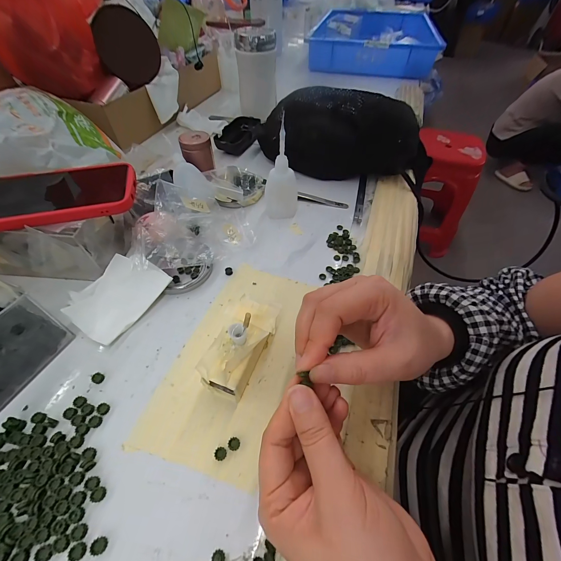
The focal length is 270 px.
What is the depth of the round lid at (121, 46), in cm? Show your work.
Endpoints: (105, 3), (146, 84)
True span ~ 15.0 cm
Span in the image = sqrt((146 - 105)**2 + (84 - 3)**2) = 91 px
Depth = focal length * true span / span in the image = 270 * 15.0 / 91 = 44.5 cm
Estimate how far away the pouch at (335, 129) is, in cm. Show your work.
Endpoints: (214, 138), (423, 144)
True span ~ 33.7 cm
Span in the image = sqrt((423 - 214)**2 + (144 - 138)**2) = 209 px
Depth = focal length * true span / span in the image = 270 * 33.7 / 209 = 43.5 cm
